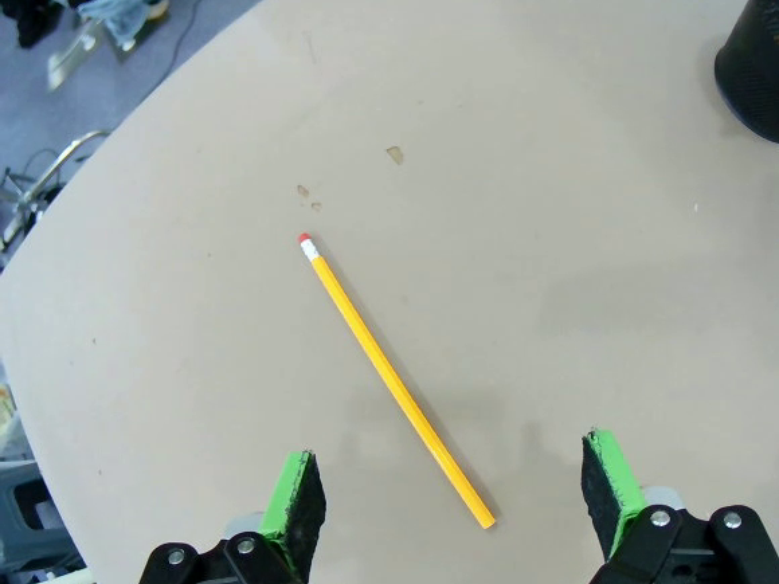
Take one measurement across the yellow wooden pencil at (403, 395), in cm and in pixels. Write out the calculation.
Actual span ≈ 18.5 cm
Opposite edges: (300, 237), (489, 527)
Apparent span = √((489 - 300)² + (527 - 237)²) = 346 px
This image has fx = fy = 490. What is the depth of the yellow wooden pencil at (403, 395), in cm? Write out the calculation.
Distance = focal length · actual span / apparent span = 490 · 18.5 / 346 = 26.2 cm
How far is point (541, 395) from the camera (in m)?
0.239
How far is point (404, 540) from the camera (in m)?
0.242
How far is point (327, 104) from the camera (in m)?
0.275
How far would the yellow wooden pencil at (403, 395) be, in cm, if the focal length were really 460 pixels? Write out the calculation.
Distance = focal length · actual span / apparent span = 460 · 18.5 / 346 = 24.6 cm
